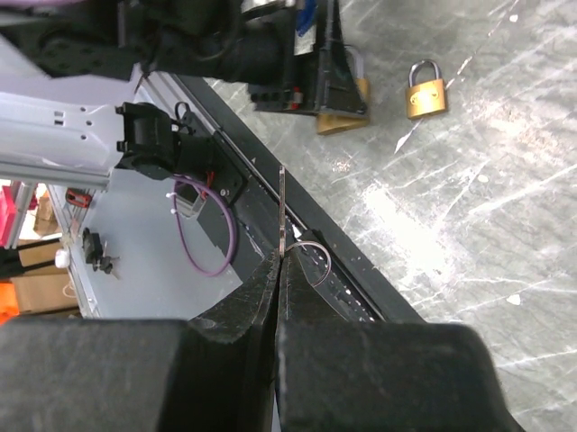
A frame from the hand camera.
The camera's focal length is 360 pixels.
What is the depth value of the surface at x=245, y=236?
0.496 m

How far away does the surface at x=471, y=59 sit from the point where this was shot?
0.329 m

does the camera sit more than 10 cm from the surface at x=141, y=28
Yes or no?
yes

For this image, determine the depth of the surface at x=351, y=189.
0.401 m

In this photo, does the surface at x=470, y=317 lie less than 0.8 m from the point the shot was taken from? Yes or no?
yes

